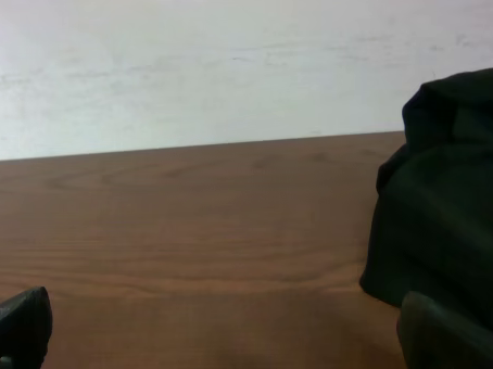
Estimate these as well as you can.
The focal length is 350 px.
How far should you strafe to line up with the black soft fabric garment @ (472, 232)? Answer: Seen from the wrist camera, the black soft fabric garment @ (472, 232) is offset from the fingertips by 176 mm to the right.
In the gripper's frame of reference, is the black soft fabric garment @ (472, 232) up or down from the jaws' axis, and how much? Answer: The TCP, moving up or down in the gripper frame to center on the black soft fabric garment @ (472, 232), needs to go 60 mm down.
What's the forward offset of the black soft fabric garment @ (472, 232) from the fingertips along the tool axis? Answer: Ignoring sideways offset, the black soft fabric garment @ (472, 232) is ahead of the fingertips along the tool axis by 143 mm.
